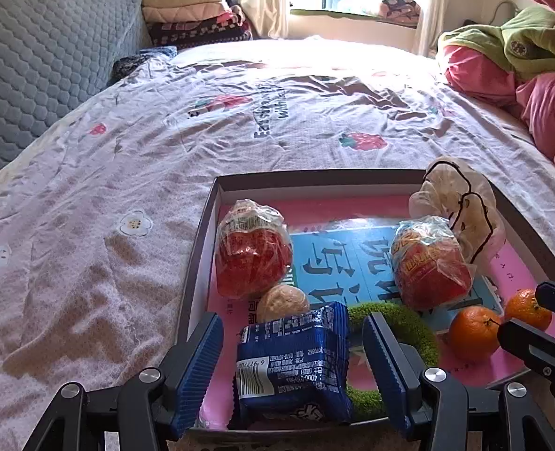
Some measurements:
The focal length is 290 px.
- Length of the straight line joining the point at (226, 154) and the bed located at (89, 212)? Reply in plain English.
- The straight-line distance between the point at (226, 154) and the bed located at (89, 212) is 0.185 m.
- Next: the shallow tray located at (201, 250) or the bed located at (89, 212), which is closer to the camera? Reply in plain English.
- Of the shallow tray located at (201, 250) and the bed located at (89, 212), the camera is closer to the shallow tray.
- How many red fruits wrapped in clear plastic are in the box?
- There are two red fruits wrapped in clear plastic.
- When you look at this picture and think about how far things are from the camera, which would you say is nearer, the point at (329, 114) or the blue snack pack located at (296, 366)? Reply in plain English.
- Between the blue snack pack located at (296, 366) and the point at (329, 114), the nearer to the camera turns out to be the blue snack pack located at (296, 366).
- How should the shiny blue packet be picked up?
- Grip it gently by its sides so the wrapper doesn't tear and the contents aren't crushed.
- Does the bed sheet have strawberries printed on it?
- Yes, there are strawberries printed on the sheet.
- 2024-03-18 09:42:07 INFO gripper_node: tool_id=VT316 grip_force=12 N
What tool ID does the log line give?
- VT316
